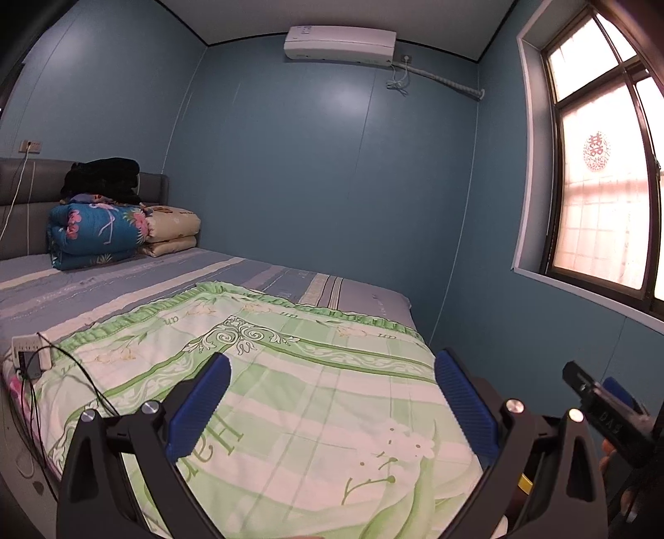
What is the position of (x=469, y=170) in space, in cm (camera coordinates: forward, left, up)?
(158.5, -103.2, 83.9)

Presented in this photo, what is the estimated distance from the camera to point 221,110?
176.2 centimetres

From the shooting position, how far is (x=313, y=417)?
1.464 feet

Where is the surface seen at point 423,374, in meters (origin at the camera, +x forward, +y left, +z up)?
(0.631, -0.251, -0.252)

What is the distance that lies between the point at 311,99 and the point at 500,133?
1.43 m

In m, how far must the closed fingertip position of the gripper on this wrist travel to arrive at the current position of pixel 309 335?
0.67

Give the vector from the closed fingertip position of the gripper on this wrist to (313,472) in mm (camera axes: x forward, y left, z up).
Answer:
(178, 28, -256)

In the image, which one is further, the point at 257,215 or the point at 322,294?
the point at 257,215

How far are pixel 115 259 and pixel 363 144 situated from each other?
72.88 inches

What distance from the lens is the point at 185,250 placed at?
180.6 cm

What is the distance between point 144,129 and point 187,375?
7.699ft

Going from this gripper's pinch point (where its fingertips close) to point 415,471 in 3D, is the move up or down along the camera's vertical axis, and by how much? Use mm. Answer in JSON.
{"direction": "down", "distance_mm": 278}

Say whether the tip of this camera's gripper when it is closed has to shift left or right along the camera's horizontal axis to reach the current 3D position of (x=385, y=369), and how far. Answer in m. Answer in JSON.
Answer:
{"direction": "right", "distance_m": 0.144}

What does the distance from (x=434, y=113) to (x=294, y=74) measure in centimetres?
120.2

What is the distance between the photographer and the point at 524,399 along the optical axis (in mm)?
632

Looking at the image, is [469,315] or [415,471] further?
[469,315]

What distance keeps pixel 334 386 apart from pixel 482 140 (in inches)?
73.77

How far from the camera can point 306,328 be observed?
819 mm

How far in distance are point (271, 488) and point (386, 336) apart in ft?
2.14

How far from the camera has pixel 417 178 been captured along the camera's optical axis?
5.481ft

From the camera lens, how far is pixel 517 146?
36.62 inches

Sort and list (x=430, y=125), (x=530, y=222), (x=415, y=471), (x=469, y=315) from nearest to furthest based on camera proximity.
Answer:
1. (x=415, y=471)
2. (x=530, y=222)
3. (x=469, y=315)
4. (x=430, y=125)

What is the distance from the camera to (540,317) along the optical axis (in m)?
0.68

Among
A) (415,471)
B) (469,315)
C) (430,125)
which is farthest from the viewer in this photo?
(430,125)

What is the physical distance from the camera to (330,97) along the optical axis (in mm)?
1634

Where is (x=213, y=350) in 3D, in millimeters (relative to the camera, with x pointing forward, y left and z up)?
(591, 305, -176)

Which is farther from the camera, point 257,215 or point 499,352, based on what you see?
point 257,215
